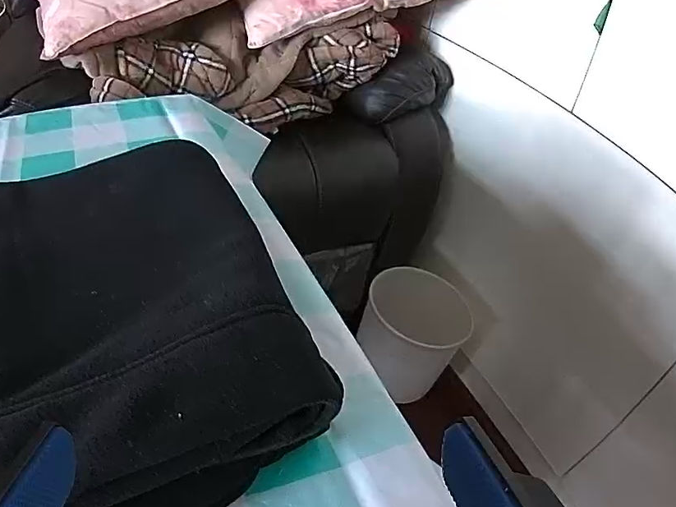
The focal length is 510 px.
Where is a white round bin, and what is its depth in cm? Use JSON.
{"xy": [393, 343], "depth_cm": 96.6}
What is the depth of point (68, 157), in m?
0.476
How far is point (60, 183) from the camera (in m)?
0.312
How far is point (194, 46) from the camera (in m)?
0.767
